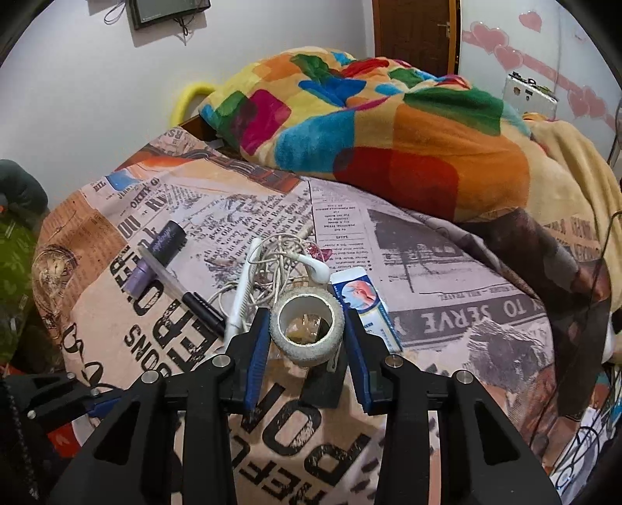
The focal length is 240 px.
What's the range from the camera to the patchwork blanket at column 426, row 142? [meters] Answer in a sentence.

The distance between the lens and the patchwork blanket at column 426, row 142 is 0.240 m.

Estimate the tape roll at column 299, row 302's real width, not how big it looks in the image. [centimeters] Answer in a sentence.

To grasp the tape roll at column 299, row 302, the gripper must open about 3.8 cm.

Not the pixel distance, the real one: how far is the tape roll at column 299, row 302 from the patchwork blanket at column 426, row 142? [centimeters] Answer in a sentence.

The tape roll at column 299, row 302 and the patchwork blanket at column 426, row 142 sit about 25.2 cm from each other.

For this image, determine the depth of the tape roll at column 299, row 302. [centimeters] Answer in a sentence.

The camera is separated from the tape roll at column 299, row 302 by 12.3 cm.

